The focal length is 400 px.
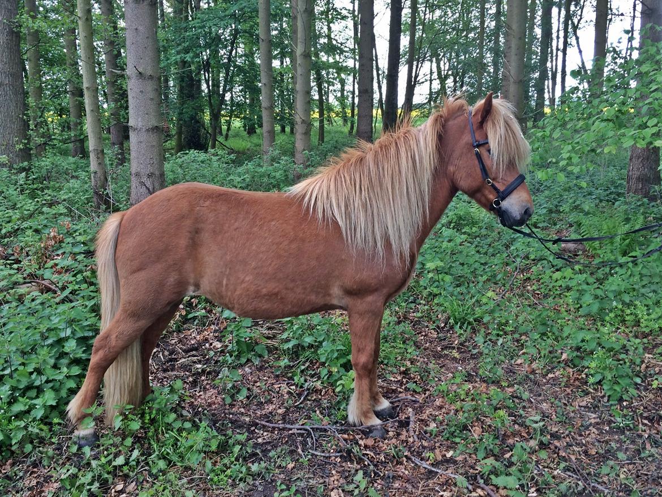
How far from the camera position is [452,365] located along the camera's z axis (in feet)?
12.8

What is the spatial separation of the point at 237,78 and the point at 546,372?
17.4m

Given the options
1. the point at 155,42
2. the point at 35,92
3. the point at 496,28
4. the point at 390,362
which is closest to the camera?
the point at 390,362

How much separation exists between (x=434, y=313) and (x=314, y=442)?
2.27m

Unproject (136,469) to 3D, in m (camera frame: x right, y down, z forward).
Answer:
(-1.31, 1.49, 2.67)

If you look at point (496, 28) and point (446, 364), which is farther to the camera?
point (496, 28)

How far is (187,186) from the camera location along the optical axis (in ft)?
9.90

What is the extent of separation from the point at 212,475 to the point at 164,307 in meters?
1.18

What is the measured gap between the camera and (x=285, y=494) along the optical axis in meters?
2.51

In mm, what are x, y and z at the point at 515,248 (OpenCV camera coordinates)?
(2554, -4, 5508)

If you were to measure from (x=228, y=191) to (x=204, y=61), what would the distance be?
51.2ft

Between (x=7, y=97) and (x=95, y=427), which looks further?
(x=7, y=97)

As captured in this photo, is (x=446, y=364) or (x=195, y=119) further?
(x=195, y=119)

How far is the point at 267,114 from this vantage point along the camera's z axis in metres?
9.77

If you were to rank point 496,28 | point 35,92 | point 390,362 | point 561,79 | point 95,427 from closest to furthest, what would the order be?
point 95,427 → point 390,362 → point 35,92 → point 496,28 → point 561,79

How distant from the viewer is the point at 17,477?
261 cm

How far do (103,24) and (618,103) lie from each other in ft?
27.2

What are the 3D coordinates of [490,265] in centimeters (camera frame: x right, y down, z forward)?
(212, 23, 530)

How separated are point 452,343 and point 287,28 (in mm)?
17556

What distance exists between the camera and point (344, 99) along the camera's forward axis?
2823 cm

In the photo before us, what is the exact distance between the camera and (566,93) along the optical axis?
14.6 feet

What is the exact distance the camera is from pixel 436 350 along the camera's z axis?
164 inches

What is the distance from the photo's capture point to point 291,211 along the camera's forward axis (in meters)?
2.99
